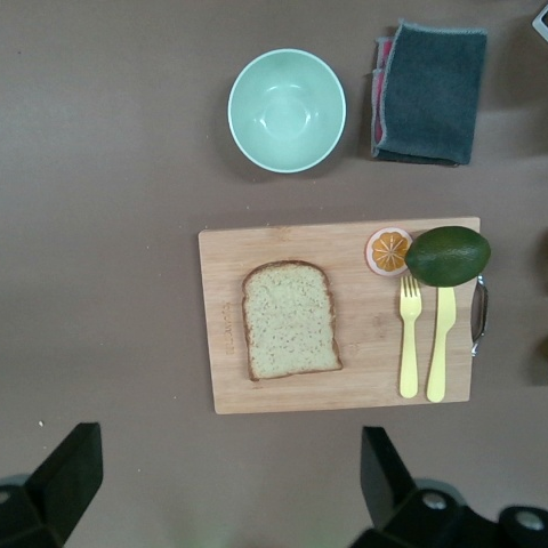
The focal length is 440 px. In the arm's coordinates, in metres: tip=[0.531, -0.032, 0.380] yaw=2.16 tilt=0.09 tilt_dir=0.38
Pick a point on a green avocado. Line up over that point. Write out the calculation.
Green avocado: pixel (448, 256)
Where the gripper would land: (257, 261)
Gap right in the image: about 0.201 m
Gap up in the image: about 0.015 m
Image right, in the arm's axes = (cos(yaw), sin(yaw)) = (cos(2.16), sin(2.16)) = (-0.556, 0.831)
Image up, in the arm's axes = (-sin(yaw), cos(yaw)) = (-0.831, -0.556)
Move = gap right * image right + gap up * image up = 0.201 * (-0.556, 0.831) + 0.015 * (-0.831, -0.556) = (-0.124, 0.159) m
Goal = tip + move = (0.531, -0.032) + (-0.124, 0.159) = (0.407, 0.127) m
Distance to move = sqrt((-0.124)^2 + 0.159^2) = 0.202 m
Already lined up (within 0.02 m)? 0.202 >= 0.02, so no
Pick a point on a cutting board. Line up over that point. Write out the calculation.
Cutting board: pixel (369, 328)
Where the gripper would land: (257, 261)
Gap right in the image: about 0.136 m
Gap up in the image: about -0.085 m
Image right, in the arm's axes = (cos(yaw), sin(yaw)) = (cos(2.16), sin(2.16)) = (-0.556, 0.831)
Image up, in the arm's axes = (-sin(yaw), cos(yaw)) = (-0.831, -0.556)
Move = gap right * image right + gap up * image up = 0.136 * (-0.556, 0.831) + (-0.085) * (-0.831, -0.556) = (-0.005, 0.160) m
Goal = tip + move = (0.531, -0.032) + (-0.005, 0.160) = (0.526, 0.128) m
Distance to move = sqrt((-0.005)^2 + 0.160^2) = 0.160 m
Already lined up (within 0.02 m)? 0.160 >= 0.02, so no
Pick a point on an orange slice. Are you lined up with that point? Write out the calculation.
Orange slice: pixel (387, 248)
Where the gripper would land: (257, 261)
Gap right in the image: about 0.151 m
Gap up in the image: about 0.016 m
Image right, in the arm's axes = (cos(yaw), sin(yaw)) = (cos(2.16), sin(2.16)) = (-0.556, 0.831)
Image up, in the arm's axes = (-sin(yaw), cos(yaw)) = (-0.831, -0.556)
Move = gap right * image right + gap up * image up = 0.151 * (-0.556, 0.831) + 0.016 * (-0.831, -0.556) = (-0.097, 0.117) m
Goal = tip + move = (0.531, -0.032) + (-0.097, 0.117) = (0.434, 0.085) m
Distance to move = sqrt((-0.097)^2 + 0.117^2) = 0.152 m
Lined up (within 0.02 m)? 0.152 >= 0.02, so no
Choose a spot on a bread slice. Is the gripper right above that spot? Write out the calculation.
Bread slice: pixel (288, 307)
Where the gripper would land: (257, 261)
Gap right in the image: about 0.036 m
Gap up in the image: about -0.056 m
Image right, in the arm's axes = (cos(yaw), sin(yaw)) = (cos(2.16), sin(2.16)) = (-0.556, 0.831)
Image up, in the arm's axes = (-sin(yaw), cos(yaw)) = (-0.831, -0.556)
Move = gap right * image right + gap up * image up = 0.036 * (-0.556, 0.831) + (-0.056) * (-0.831, -0.556) = (0.027, 0.061) m
Goal = tip + move = (0.531, -0.032) + (0.027, 0.061) = (0.558, 0.029) m
Distance to move = sqrt(0.027^2 + 0.061^2) = 0.067 m
Lined up (within 0.02 m)? 0.067 >= 0.02, so no
